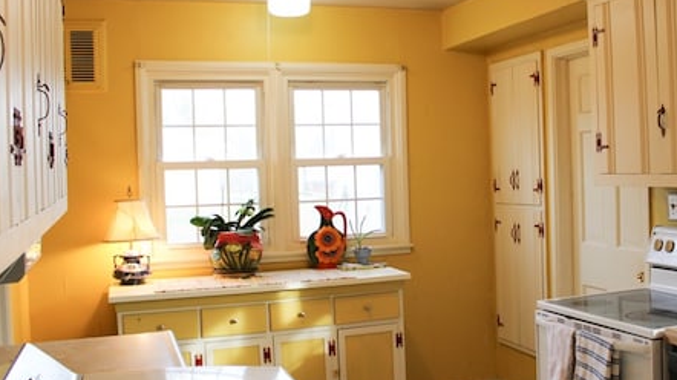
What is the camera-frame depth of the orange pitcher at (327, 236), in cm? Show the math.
Opposite edges: (326, 205), (324, 269)
True span across the view ≈ 37.4 cm
Apparent span = √((326 - 324)² + (269 - 205)²) = 64 px
Focal length ≈ 770 px
Depth = focal length × true span / apparent span = 770 × 37.4 / 64 = 450.0 cm
